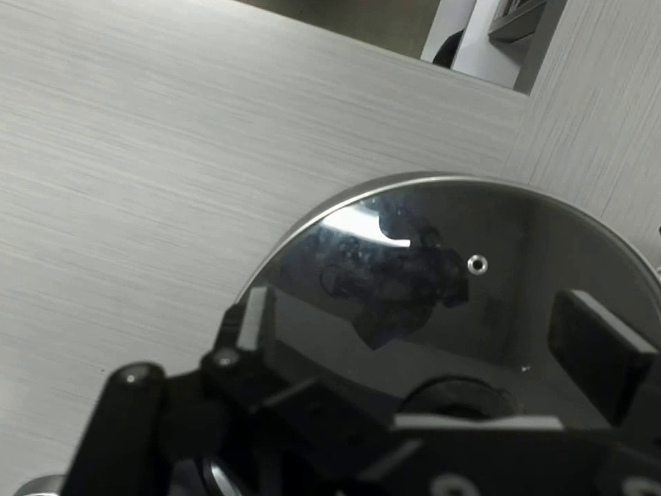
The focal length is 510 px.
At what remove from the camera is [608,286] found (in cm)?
24.6

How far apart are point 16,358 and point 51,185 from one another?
0.468 ft

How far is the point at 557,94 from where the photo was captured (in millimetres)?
338

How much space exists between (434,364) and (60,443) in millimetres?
329

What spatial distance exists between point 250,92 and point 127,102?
3.36 inches

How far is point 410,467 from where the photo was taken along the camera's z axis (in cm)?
7.6

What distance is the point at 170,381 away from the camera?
0.367 ft

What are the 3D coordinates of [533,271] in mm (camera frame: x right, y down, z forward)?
(96, 11, 243)

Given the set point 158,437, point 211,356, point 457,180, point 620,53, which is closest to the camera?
point 158,437

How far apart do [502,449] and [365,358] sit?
15.8cm

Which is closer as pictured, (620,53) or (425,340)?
(425,340)

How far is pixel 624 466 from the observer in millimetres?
78

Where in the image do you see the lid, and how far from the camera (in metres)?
(425, 275), 0.243 metres

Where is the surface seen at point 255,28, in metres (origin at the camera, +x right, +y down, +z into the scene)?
(-0.049, -0.143, 0.329)

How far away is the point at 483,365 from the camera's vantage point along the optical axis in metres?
0.249

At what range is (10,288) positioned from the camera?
0.374 metres

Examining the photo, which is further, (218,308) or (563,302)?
(218,308)

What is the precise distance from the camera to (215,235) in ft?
1.184
